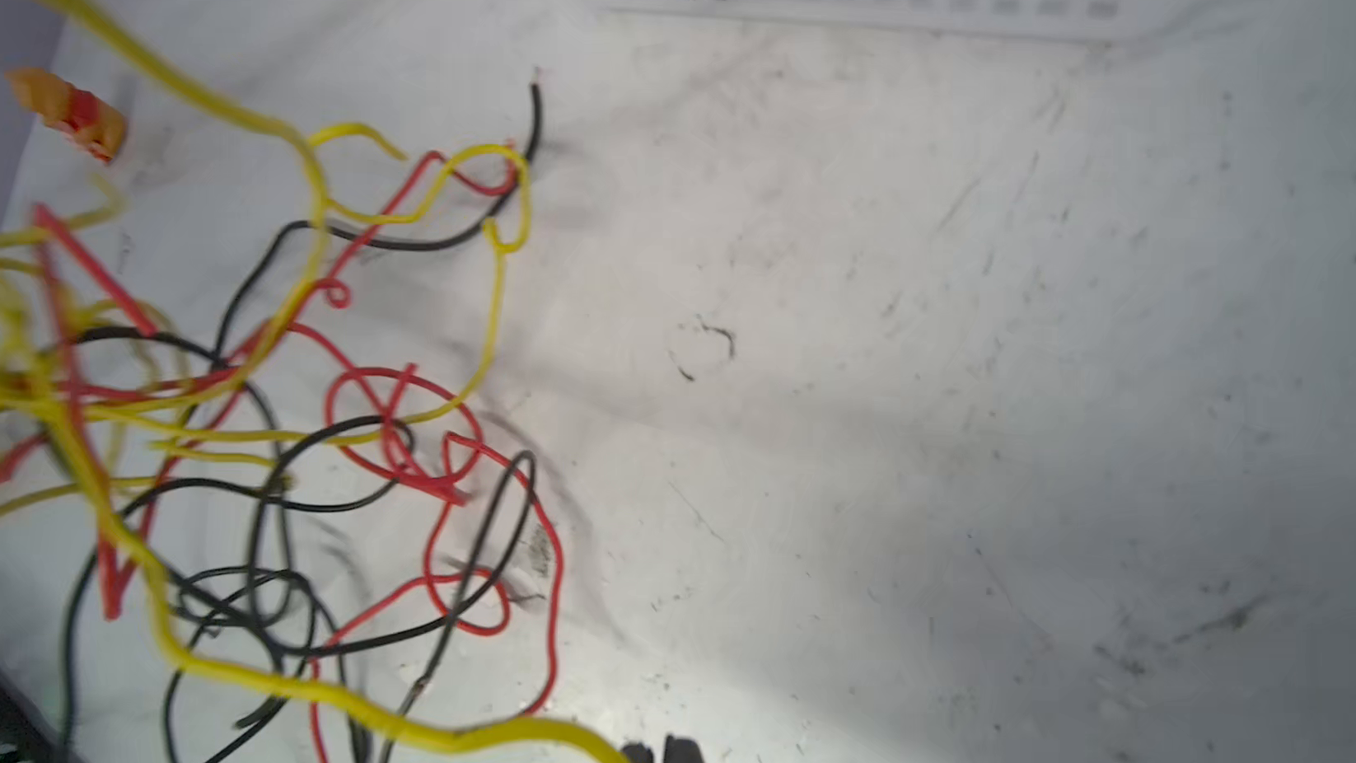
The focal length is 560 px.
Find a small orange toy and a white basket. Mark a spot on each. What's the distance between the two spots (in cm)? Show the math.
Small orange toy: at (72, 110), depth ~ 32.5 cm
White basket: at (1034, 13), depth ~ 14.3 cm
Gap in the image plane ~ 44.7 cm
Depth gap = 32.5 - 14.3 = 18.2 cm
Straight-line distance = sqrt(gap in the image plane**2 + depth gap**2) = sqrt(44.7**2 + 18.2**2) = 48.3 cm
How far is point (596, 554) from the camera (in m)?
0.188
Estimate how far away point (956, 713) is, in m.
0.144
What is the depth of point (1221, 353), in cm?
13.4
